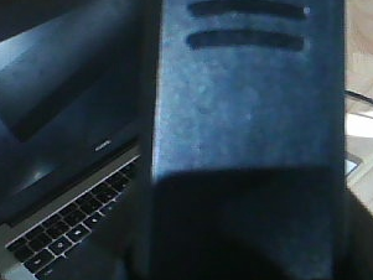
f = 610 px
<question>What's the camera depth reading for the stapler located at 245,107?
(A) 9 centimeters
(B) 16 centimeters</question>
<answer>(A) 9 centimeters</answer>
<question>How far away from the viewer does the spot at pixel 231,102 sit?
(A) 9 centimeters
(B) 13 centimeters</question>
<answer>(A) 9 centimeters</answer>
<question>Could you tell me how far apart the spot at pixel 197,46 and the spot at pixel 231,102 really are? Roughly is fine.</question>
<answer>1 centimeter.</answer>
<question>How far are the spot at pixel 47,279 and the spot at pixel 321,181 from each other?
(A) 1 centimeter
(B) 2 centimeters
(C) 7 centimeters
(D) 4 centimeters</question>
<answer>(D) 4 centimeters</answer>
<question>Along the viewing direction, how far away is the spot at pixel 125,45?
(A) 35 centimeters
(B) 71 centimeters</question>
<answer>(B) 71 centimeters</answer>
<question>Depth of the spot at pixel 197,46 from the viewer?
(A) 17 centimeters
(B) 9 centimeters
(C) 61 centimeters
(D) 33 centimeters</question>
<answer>(B) 9 centimeters</answer>
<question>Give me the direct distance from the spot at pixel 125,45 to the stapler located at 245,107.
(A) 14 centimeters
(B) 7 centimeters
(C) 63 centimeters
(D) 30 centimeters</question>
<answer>(C) 63 centimeters</answer>
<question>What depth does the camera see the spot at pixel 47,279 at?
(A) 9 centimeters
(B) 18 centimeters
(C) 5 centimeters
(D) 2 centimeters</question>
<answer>(A) 9 centimeters</answer>
